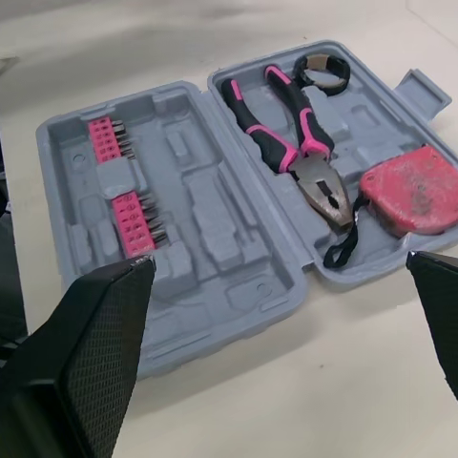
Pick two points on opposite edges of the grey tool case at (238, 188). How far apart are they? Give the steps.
True size: about 26.2 cm
Opposite edges: (59, 266), (449, 98)
Apparent size = sqrt((449 - 59)^2 + (266 - 98)^2) = 425 px
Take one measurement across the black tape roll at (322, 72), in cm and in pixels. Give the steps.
True size: about 4.4 cm
Opposite edges: (295, 65), (348, 80)
Apparent size = sqrt((348 - 295)^2 + (80 - 65)^2) = 55 px
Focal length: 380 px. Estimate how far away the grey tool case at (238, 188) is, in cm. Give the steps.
Depth = focal length * true size / apparent size = 380 * 26.2 / 425 = 23.4 cm
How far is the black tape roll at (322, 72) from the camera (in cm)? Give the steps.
Depth = focal length * true size / apparent size = 380 * 4.4 / 55 = 30.4 cm
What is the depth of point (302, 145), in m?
0.251
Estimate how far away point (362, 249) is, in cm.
21.9
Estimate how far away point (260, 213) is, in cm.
22.3
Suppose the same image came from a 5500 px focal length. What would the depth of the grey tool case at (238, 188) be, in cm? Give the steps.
Depth = focal length * true size / apparent size = 5500 * 26.2 / 425 = 339.1 cm
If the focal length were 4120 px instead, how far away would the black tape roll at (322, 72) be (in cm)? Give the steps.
Depth = focal length * true size / apparent size = 4120 * 4.4 / 55 = 329.6 cm
